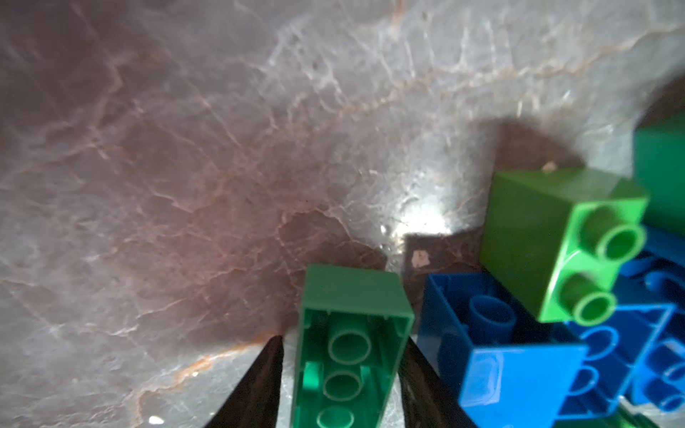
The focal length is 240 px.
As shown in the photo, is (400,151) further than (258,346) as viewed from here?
No

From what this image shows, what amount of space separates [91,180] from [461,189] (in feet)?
0.389

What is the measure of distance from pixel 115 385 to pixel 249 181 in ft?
0.364

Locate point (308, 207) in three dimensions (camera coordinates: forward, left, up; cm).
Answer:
(8.1, 1.0, 0.1)

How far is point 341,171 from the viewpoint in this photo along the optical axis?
0.077m

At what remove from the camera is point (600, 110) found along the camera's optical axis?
73 millimetres

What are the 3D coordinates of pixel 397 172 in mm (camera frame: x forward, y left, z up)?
(78, -19, 12)

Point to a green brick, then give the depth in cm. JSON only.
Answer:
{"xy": [348, 352], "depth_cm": 7.5}

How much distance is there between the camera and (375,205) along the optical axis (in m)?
0.082

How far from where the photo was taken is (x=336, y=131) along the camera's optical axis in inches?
2.87

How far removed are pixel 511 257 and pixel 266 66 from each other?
0.290ft

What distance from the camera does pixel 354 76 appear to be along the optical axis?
6.8 centimetres

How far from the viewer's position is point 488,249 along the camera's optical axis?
0.084m

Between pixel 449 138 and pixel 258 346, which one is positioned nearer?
pixel 449 138

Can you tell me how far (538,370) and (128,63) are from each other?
0.136 meters

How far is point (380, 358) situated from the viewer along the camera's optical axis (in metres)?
0.080

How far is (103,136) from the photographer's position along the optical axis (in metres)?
0.071
